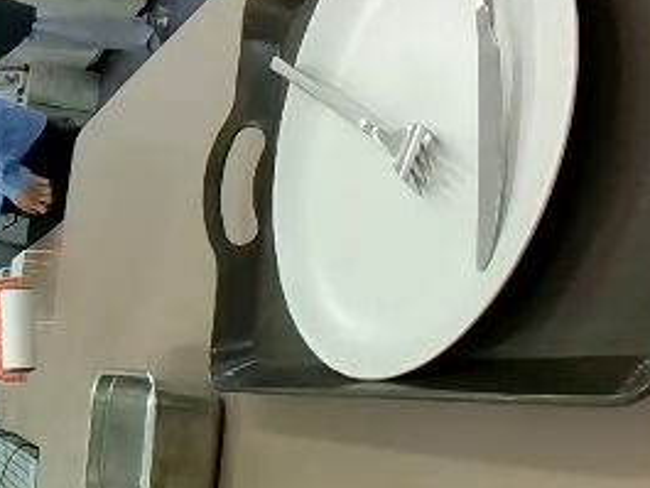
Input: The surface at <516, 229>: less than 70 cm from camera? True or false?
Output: true
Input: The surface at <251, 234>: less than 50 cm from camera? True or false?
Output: false
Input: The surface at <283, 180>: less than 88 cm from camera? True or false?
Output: true
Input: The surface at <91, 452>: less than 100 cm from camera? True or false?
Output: true
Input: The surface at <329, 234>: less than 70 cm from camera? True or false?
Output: true
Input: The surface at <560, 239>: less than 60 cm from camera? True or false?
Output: true
